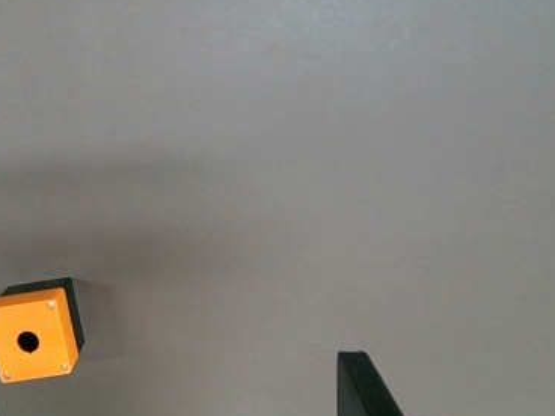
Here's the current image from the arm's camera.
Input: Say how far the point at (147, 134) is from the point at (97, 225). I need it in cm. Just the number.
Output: 10.9
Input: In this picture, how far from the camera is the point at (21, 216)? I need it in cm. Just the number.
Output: 58.4
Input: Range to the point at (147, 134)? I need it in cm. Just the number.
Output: 57.7
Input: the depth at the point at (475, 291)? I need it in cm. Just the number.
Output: 65.1
